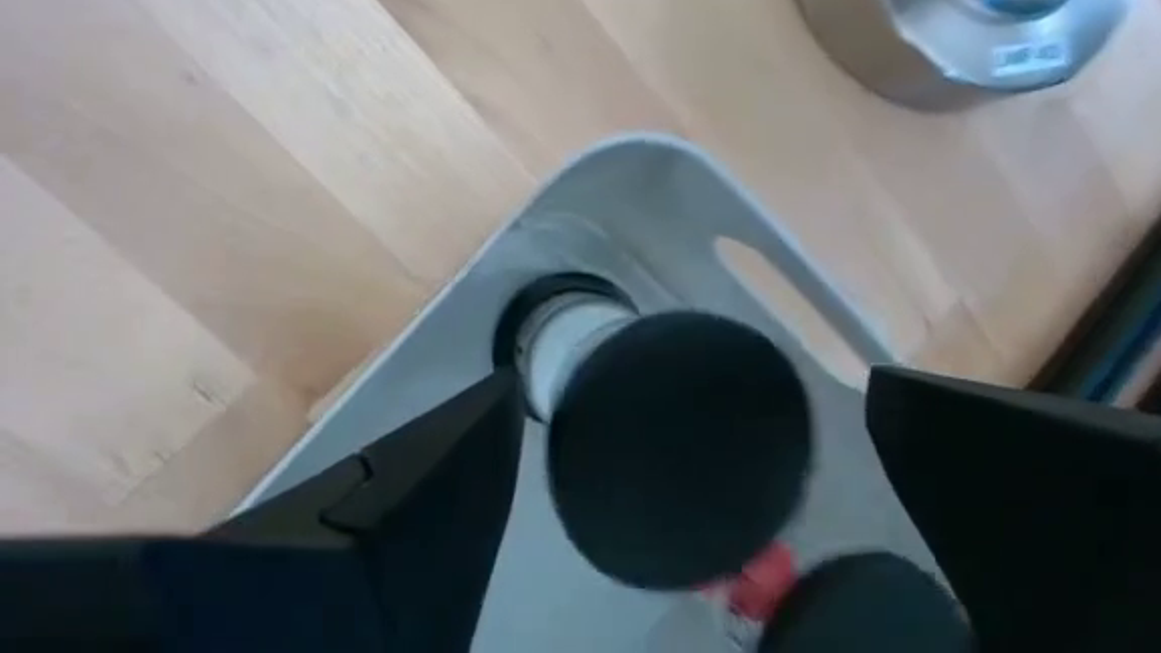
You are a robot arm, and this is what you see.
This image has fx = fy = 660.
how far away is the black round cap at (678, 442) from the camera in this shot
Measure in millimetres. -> 106 millimetres.
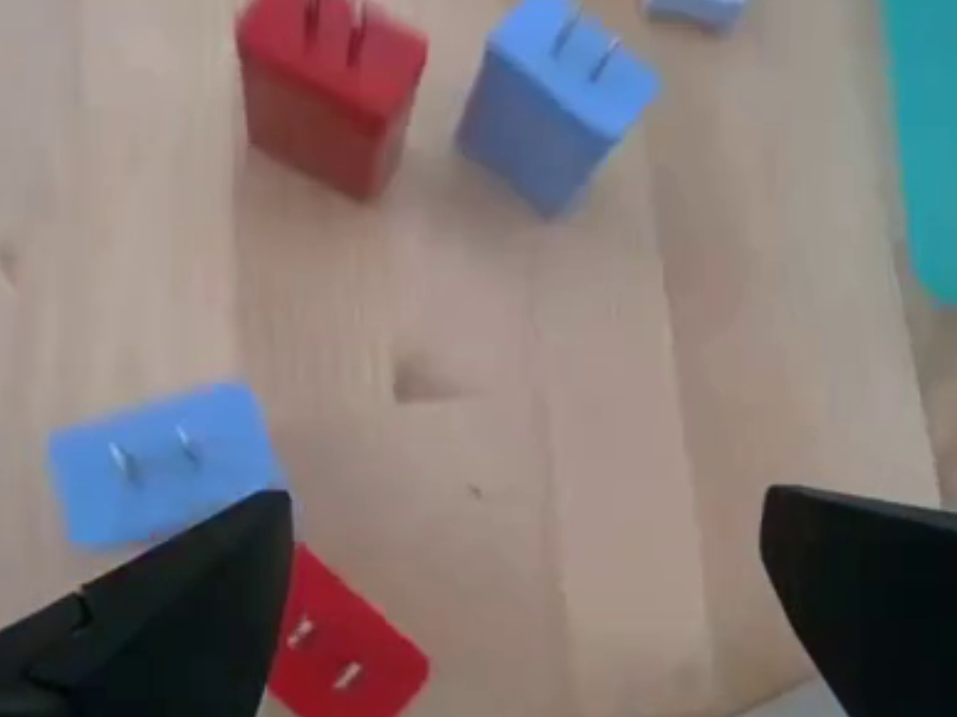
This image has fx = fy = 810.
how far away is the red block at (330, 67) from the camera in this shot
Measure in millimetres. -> 206 millimetres.
